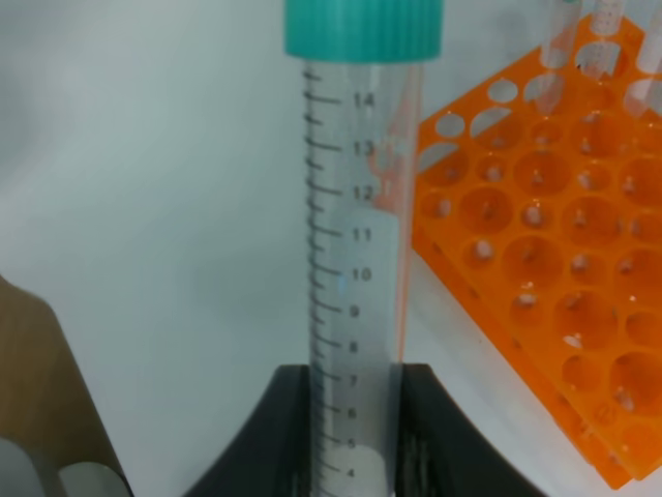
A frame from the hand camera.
Q1. what is distance of the spot at (517, 181) to the camera
Give it in cm. Roughly is fine.
A1. 33 centimeters

Q2. How far is it from the spot at (517, 181) over to the spot at (624, 123) (cm)? Roughly is fine.
A2. 7 centimeters

Q3. What's the camera depth reading for the spot at (417, 310) (cm)? Roughly is fine.
A3. 36 centimeters

Q4. how far away is the spot at (141, 344) from the camera in this shot
Give it in cm. Roughly is fine.
A4. 38 centimeters

Q5. What's the depth of the spot at (600, 60) in this frame (cm)? Roughly is fine.
A5. 36 centimeters

Q6. How far is the spot at (413, 197) located from the spot at (607, 176) (cm)? Roughly is fine.
A6. 10 centimeters

